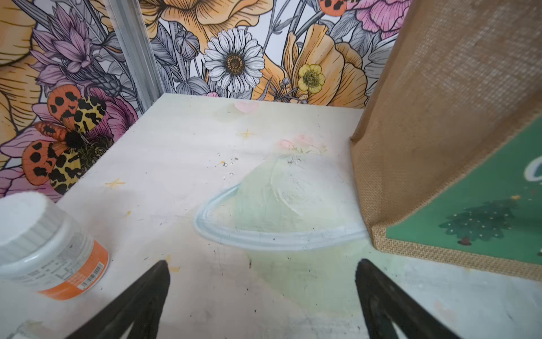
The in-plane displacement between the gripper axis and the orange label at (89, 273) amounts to 14 cm to the left and 5 cm down.
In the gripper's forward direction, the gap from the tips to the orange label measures 4 cm.
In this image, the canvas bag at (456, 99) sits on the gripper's right.
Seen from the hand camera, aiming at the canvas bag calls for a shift up.
